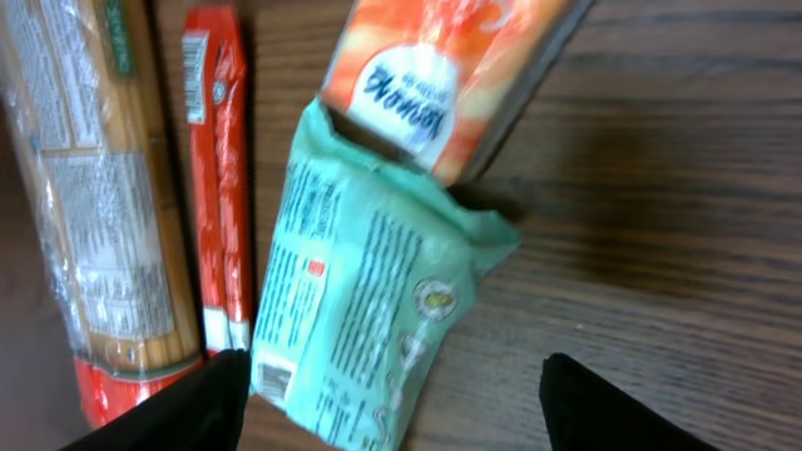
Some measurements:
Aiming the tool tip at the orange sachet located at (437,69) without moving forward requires 1.0 cm to the right and 6.4 cm up.
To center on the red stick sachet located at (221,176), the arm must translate left.
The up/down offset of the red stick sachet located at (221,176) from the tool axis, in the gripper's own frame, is 2.2 cm up.
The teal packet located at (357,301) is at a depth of 12.7 cm.
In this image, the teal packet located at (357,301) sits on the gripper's left.
